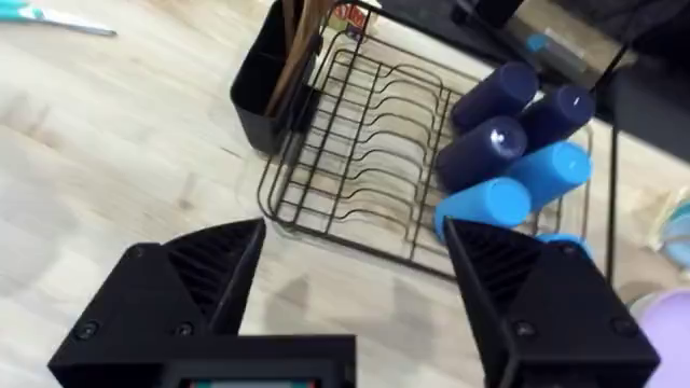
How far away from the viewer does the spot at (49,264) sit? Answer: 16.7 in.
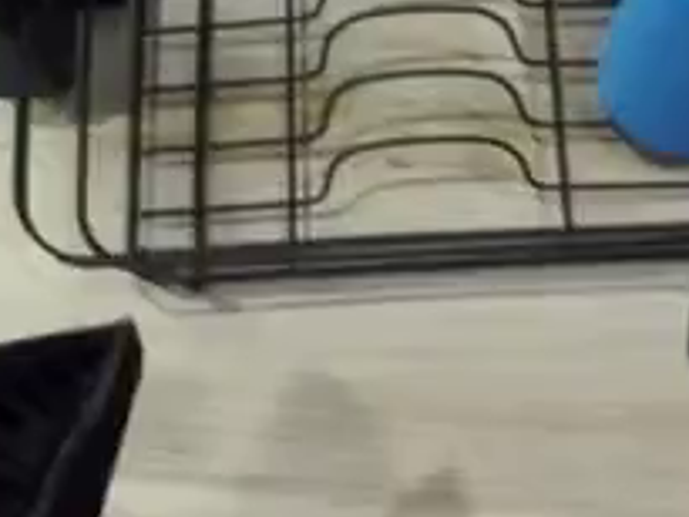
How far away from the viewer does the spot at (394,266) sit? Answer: 19.2 in.
